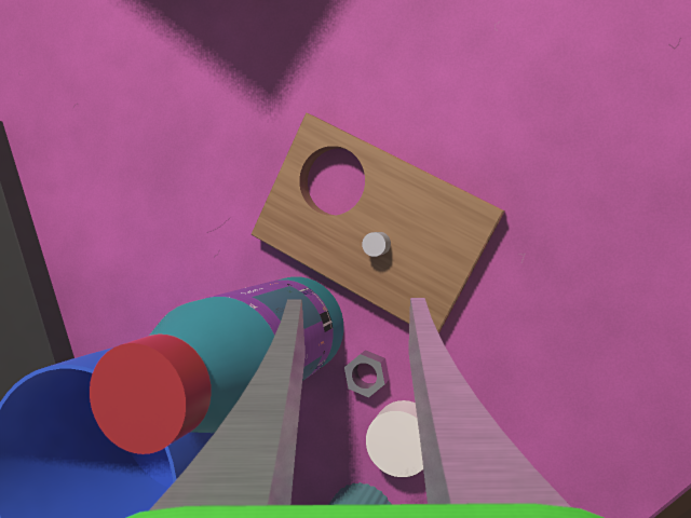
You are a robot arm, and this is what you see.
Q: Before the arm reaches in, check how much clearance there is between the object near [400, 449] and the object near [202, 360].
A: 3.0 cm
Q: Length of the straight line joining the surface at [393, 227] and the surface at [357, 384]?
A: 6.8 cm
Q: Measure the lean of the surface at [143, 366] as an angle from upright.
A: 90 deg
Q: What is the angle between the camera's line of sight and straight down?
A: 18 deg
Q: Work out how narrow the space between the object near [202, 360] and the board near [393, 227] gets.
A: 0.6 cm
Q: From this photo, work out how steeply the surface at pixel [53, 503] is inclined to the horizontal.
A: 89 deg
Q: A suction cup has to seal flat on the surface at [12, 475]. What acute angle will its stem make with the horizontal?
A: 0 deg
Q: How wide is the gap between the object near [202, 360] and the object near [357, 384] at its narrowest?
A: 0.7 cm
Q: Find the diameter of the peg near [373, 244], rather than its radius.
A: 0.9 cm
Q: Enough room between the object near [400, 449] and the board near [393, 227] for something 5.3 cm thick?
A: No
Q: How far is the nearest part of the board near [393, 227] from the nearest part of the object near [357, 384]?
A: 2.0 cm
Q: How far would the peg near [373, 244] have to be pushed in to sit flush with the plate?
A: 0.9 cm
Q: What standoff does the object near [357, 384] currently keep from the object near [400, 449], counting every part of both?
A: 0.8 cm
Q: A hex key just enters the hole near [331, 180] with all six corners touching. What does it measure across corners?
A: 2.9 cm
